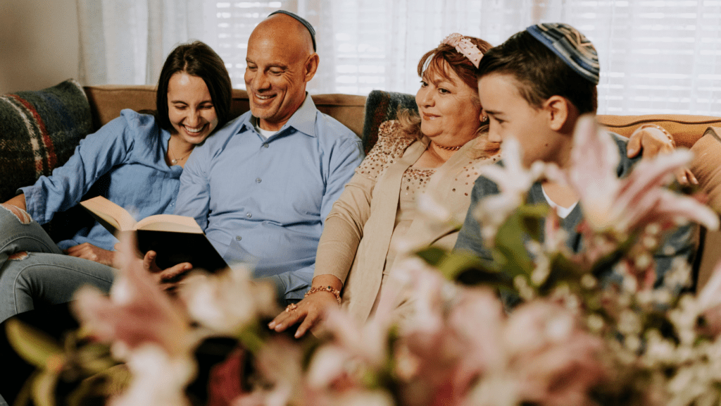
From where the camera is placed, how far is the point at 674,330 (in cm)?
43

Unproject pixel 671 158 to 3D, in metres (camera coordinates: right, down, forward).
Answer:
(0.21, -0.03, 0.33)

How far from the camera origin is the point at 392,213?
1370 mm

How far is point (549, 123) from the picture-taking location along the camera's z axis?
0.88 m

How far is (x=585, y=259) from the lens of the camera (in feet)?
1.33

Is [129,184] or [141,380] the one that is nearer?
[141,380]

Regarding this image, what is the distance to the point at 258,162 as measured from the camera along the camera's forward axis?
172 centimetres

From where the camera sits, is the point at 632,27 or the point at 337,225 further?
the point at 632,27

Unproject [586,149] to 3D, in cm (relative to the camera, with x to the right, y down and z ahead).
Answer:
(16, -4, 34)

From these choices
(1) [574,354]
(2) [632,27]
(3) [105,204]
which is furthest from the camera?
(2) [632,27]

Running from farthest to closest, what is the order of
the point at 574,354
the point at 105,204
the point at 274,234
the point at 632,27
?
the point at 632,27 > the point at 274,234 > the point at 105,204 > the point at 574,354

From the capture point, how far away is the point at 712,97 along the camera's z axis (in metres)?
2.38

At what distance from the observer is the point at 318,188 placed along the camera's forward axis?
1.66 m

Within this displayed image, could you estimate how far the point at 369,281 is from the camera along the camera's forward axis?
133cm

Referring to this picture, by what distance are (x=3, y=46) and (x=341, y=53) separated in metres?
1.55

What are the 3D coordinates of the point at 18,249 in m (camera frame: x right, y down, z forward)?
(-0.94, 0.13, 1.33)

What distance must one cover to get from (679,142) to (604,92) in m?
1.15

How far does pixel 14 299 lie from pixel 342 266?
0.85m

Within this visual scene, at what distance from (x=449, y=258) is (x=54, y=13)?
113 inches

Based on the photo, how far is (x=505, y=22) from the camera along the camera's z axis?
8.02 feet

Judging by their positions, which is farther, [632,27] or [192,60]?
[632,27]

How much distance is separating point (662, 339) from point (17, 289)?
141 cm

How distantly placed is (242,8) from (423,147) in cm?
173
